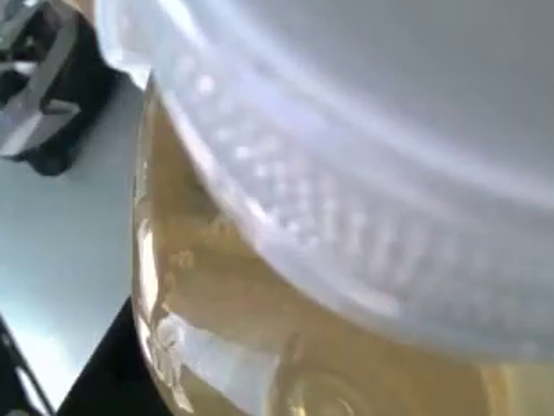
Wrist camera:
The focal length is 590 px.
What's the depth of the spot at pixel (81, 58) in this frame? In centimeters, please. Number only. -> 202.0
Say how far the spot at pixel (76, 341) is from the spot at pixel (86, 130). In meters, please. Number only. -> 0.762
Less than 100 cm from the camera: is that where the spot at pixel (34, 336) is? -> No.
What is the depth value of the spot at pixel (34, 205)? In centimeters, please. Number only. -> 225.7
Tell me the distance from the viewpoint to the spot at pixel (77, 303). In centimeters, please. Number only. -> 186.7
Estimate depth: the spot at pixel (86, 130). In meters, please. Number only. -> 2.139
